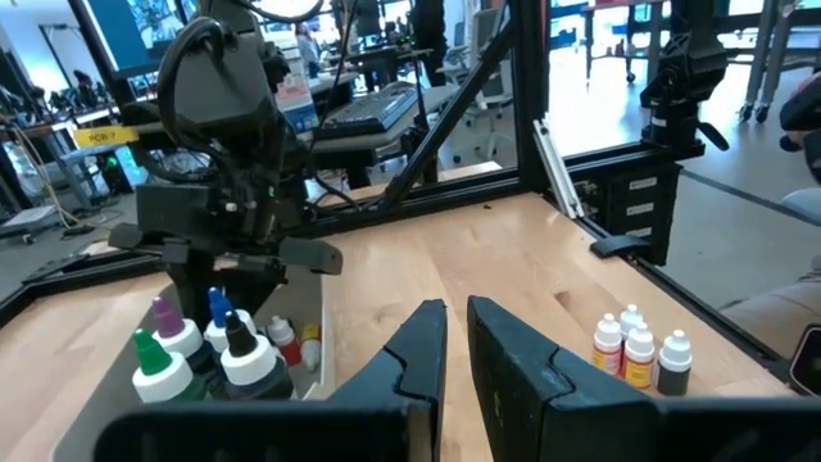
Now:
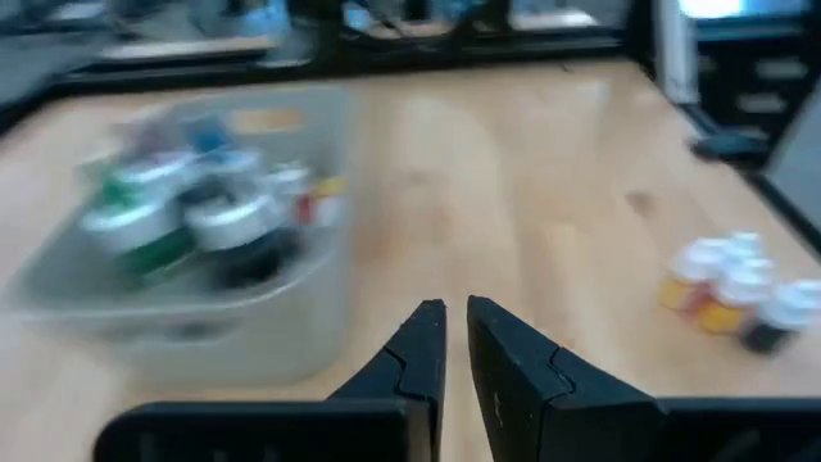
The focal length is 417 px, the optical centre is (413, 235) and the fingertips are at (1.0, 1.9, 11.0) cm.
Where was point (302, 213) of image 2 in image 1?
[290, 355]
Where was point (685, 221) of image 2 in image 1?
[599, 306]
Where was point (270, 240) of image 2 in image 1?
[275, 375]
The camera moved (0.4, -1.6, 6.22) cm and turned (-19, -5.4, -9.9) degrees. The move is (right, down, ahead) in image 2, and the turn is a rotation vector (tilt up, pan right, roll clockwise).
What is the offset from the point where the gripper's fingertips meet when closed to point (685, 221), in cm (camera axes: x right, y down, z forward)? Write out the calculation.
Match in image 1: (599, 306)
Lens distortion: small
Without the rotation = (599, 306) rotated by (19, 5.4, 9.9) degrees = (642, 203)
Disparity in x = 642 - 685 = -43 px
Pixels from centre = 642 - 413 = 229 px
Depth = (focal length × move right - pixels from centre × move ahead) / disparity = (417 × 0.4 - 229 × 6.22) / (-43) = (166.8 - 1424.38) / (-43) = -1257.58 / (-43) = 29.2 cm
Right of the camera ≈ 19.3 cm
Down from the camera ≈ -1.0 cm
From the fingertips = (right, down, depth) - fingertips = (19.3, -1.0, 29.2) - (1.0, 1.9, 11.0) = (18.3, -2.9, 18.2) cm
Between the fingers? no
